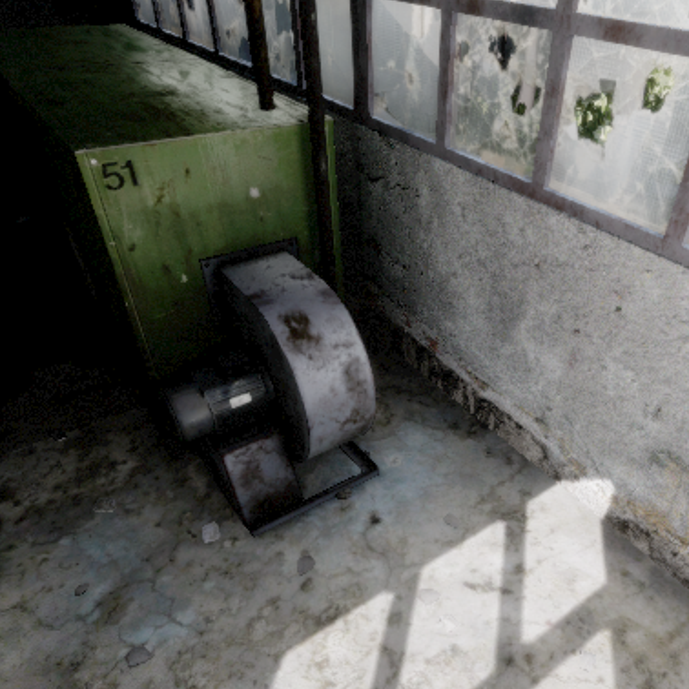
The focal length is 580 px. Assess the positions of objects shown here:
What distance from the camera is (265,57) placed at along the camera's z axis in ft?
17.6

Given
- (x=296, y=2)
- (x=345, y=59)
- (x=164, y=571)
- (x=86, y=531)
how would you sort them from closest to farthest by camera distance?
1. (x=164, y=571)
2. (x=86, y=531)
3. (x=296, y=2)
4. (x=345, y=59)

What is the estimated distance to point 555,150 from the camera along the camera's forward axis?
15.1 feet

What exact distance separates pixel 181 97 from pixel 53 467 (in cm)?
376

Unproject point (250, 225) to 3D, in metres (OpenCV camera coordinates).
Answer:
(-0.77, -1.00, 5.46)

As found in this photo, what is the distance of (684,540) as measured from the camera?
170 inches

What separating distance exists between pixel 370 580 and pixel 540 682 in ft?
5.20

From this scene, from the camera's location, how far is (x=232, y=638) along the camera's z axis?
4.48m

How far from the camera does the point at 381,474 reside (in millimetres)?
5832

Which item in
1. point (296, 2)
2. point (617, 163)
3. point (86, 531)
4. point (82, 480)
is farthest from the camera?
point (617, 163)

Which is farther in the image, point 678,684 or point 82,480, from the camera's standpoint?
point 82,480

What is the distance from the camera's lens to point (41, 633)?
4.68 metres

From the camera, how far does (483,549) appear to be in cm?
495

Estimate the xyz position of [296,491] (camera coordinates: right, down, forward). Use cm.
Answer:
(-44, 142, 556)

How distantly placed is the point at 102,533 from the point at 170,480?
0.76 metres

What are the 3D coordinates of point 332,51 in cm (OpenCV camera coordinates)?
(-14, -718, 1582)

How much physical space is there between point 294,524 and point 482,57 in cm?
2189

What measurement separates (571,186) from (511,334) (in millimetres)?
8558

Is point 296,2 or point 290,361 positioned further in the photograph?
point 296,2

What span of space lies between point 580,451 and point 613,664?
187 centimetres

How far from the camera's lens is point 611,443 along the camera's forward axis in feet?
15.6

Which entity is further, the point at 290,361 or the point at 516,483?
the point at 516,483

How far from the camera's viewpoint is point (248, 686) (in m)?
4.14
